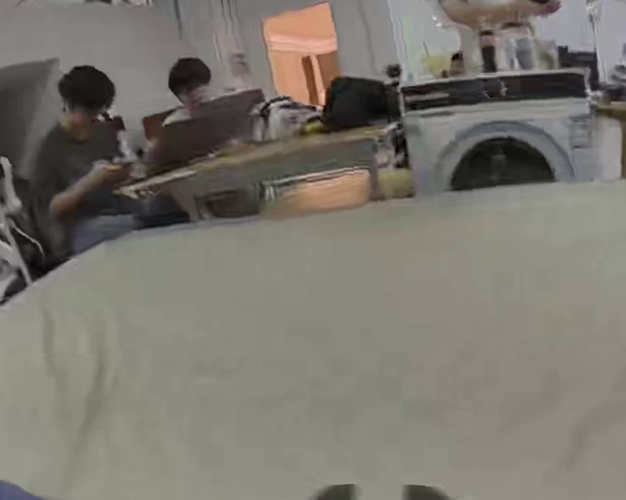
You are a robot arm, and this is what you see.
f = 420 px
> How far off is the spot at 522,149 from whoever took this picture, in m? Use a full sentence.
In this image, the depth of the spot at 522,149 is roughly 1.200 m.
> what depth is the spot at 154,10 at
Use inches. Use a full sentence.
In this image, the depth of the spot at 154,10 is roughly 219.1 in.
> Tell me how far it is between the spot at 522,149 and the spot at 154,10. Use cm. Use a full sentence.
The direct distance between the spot at 522,149 and the spot at 154,10 works out to 630.5 cm.
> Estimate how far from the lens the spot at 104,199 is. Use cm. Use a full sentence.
The distance from the camera to the spot at 104,199 is 172.4 cm.
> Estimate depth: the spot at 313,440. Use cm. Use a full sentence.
Looking through the camera, the spot at 313,440 is about 32.9 cm away.
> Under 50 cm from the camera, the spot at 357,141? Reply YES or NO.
NO.
